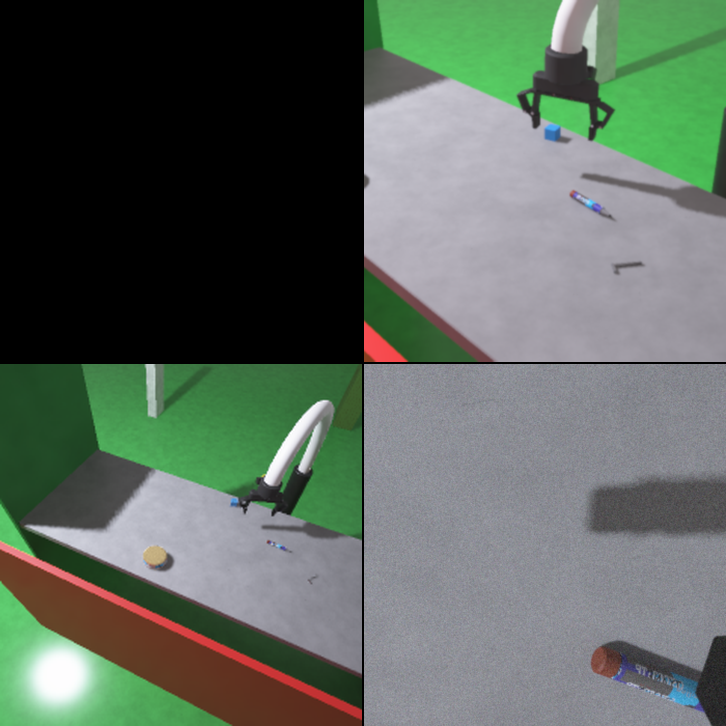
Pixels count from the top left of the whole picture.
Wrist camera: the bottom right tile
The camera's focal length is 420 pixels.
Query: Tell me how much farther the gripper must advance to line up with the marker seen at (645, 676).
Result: Approx. 69mm.
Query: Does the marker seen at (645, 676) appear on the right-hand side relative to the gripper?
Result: Yep.
